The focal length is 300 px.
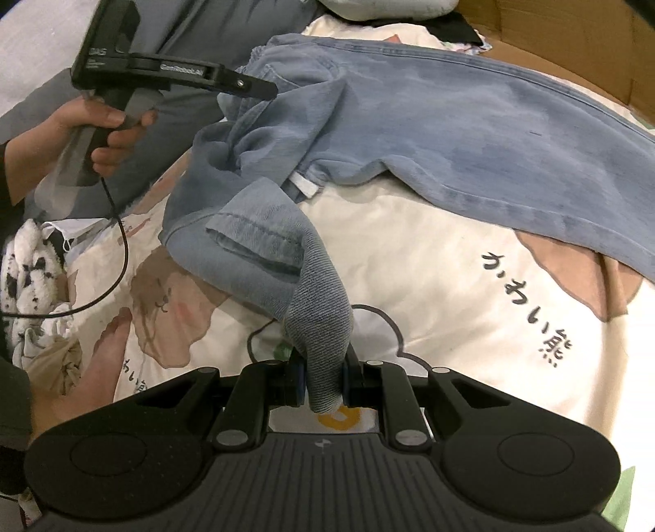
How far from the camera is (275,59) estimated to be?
0.342m

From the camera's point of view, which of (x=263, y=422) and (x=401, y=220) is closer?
(x=263, y=422)

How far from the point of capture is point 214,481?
1.64 inches

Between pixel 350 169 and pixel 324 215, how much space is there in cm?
5.4

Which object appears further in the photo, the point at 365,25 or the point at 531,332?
the point at 365,25

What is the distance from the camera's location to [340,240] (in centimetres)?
28.2

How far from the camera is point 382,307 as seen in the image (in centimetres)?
23.4

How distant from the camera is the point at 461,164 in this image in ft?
0.829

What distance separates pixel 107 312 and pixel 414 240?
46.6 cm

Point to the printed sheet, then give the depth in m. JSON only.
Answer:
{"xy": [450, 287], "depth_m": 0.215}

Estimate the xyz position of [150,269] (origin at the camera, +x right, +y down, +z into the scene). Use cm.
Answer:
(-25.0, -0.9, 39.6)

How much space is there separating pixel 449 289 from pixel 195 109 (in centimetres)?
63.4

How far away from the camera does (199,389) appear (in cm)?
7.4

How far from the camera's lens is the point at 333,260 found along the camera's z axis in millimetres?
275

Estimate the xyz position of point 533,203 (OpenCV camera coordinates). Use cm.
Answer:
(18.2, -6.1, 20.3)

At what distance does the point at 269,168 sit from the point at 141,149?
1.532ft

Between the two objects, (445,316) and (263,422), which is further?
(445,316)

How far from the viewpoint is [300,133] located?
315 mm
